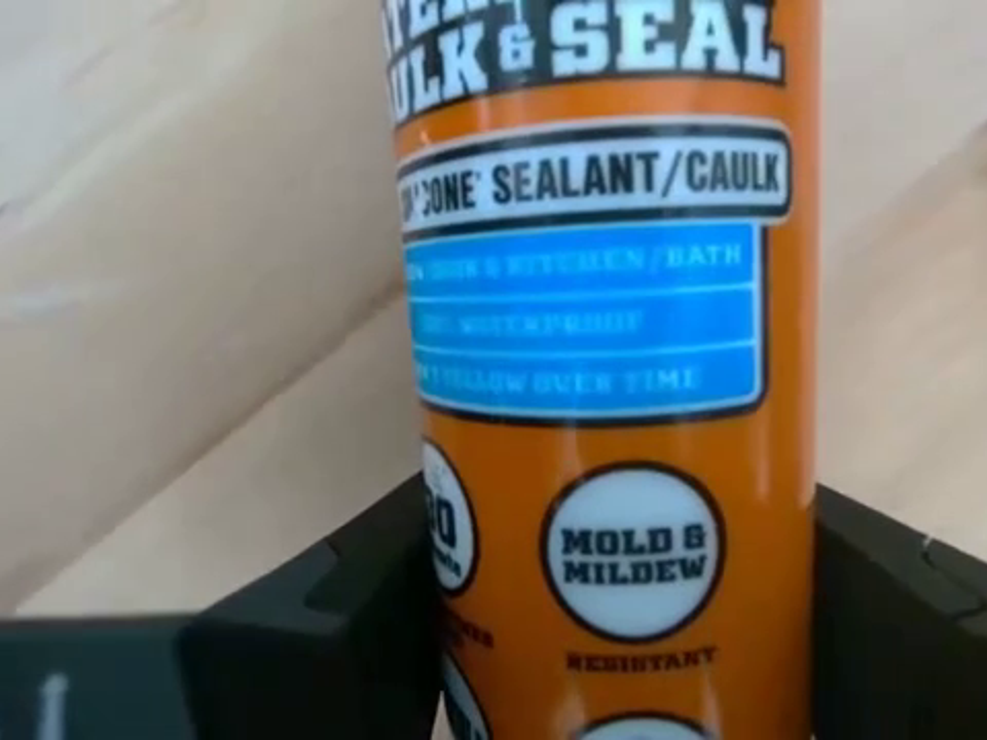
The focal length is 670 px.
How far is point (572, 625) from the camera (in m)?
0.07
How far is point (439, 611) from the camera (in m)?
0.08
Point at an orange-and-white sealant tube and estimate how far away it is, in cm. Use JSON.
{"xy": [605, 116], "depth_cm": 6.0}
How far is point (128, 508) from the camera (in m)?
0.12
